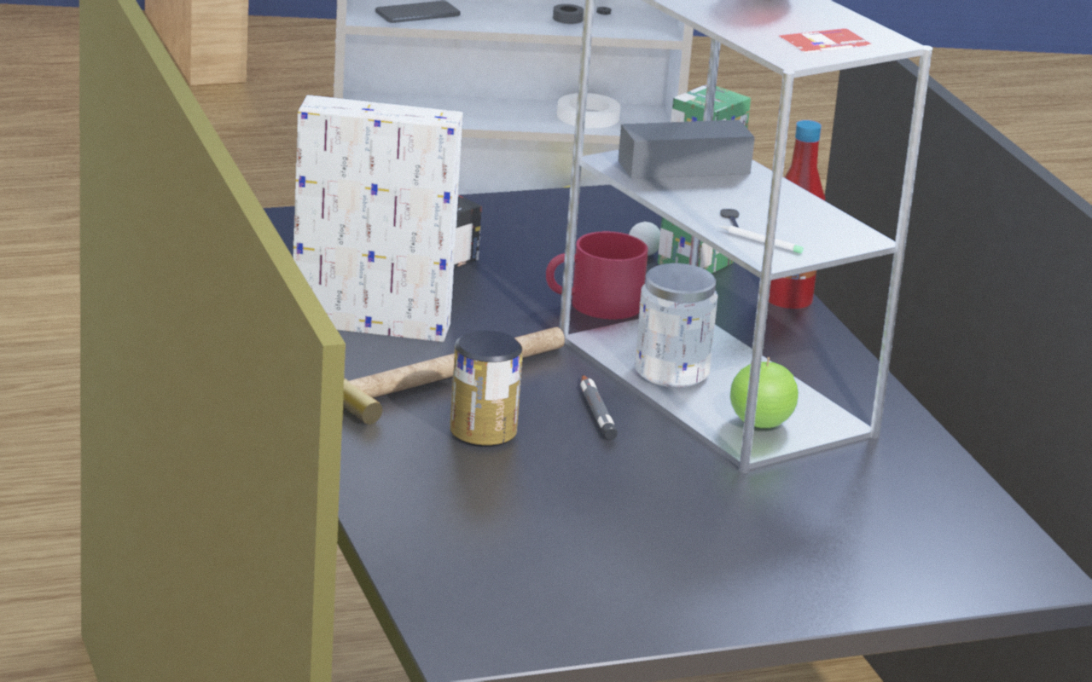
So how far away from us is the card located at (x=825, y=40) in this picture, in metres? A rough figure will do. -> Looks like 3.0 m.
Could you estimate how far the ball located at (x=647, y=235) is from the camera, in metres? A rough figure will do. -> It's about 3.6 m away.
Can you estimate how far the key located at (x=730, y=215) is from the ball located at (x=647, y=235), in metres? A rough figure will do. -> Roughly 0.5 m in a straight line.
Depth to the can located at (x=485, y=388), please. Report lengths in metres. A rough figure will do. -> I'd say 3.1 m.
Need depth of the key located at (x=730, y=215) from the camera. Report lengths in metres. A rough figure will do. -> 3.1 m, roughly.
